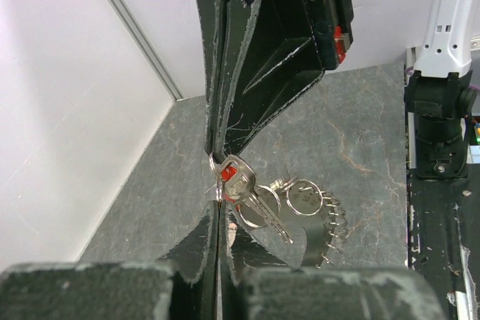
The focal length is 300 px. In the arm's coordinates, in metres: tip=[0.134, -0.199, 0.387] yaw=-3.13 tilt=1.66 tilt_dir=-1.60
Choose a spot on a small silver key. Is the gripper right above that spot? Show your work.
Small silver key: at (234, 172)
Going straight down, the gripper lands: below the picture
Error right in the picture ≈ 0.007 m
Error up in the picture ≈ 0.023 m
Picture right, in the arm's axes = (cos(yaw), sin(yaw)) = (cos(-3.13), sin(-3.13)) = (-1.000, -0.012)
Picture up, in the arm's axes = (-sin(yaw), cos(yaw)) = (0.012, -1.000)
Move = error right × picture right + error up × picture up = 0.007 × (-1.000, -0.012) + 0.023 × (0.012, -1.000) = (-0.007, -0.023) m
Target = tip + move = (0.134, -0.199) + (-0.007, -0.023) = (0.127, -0.222) m
Length of the move = √((-0.007)² + (-0.023)²) = 0.024 m
Lined up (within 0.02 m)? 0.024 ≥ 0.02, so no
